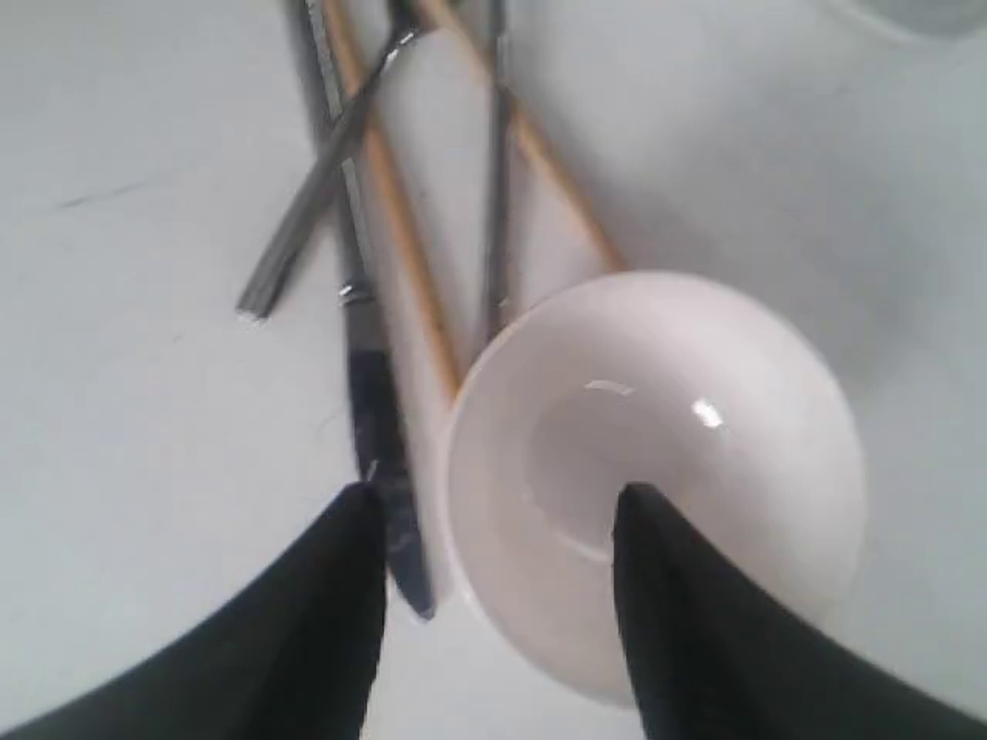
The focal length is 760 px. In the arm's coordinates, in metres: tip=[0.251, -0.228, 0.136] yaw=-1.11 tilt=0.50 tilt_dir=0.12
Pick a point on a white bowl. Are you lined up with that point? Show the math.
White bowl: pixel (663, 464)
Where the gripper would land: (446, 493)
Gap right in the picture ≈ 0.070 m
Gap up in the picture ≈ 0.004 m
Picture right, in the arm's axes = (cos(yaw), sin(yaw)) = (cos(-1.11), sin(-1.11)) = (0.445, -0.896)
Picture up, in the arm's axes = (-sin(yaw), cos(yaw)) = (0.896, 0.445)
Move = gap right × picture right + gap up × picture up = 0.070 × (0.445, -0.896) + 0.004 × (0.896, 0.445) = (0.035, -0.061) m
Target = tip + move = (0.251, -0.228) + (0.035, -0.061) = (0.286, -0.289) m
Length of the move = √(0.035² + (-0.061)²) = 0.070 m
Lined up (within 0.02 m)? 0.070 ≥ 0.02, so no
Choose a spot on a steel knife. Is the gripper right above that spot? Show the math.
Steel knife: pixel (378, 433)
Where the gripper would land: (446, 493)
Gap right in the picture ≈ -0.016 m
Gap up in the picture ≈ 0.013 m
Picture right, in the arm's axes = (cos(yaw), sin(yaw)) = (cos(-1.11), sin(-1.11)) = (0.445, -0.896)
Picture up, in the arm's axes = (-sin(yaw), cos(yaw)) = (0.896, 0.445)
Move = gap right × picture right + gap up × picture up = -0.016 × (0.445, -0.896) + 0.013 × (0.896, 0.445) = (0.005, 0.020) m
Target = tip + move = (0.251, -0.228) + (0.005, 0.020) = (0.256, -0.208) m
Length of the move = √(0.005² + 0.020²) = 0.021 m
Lined up (within 0.02 m)? 0.021 ≥ 0.02, so no
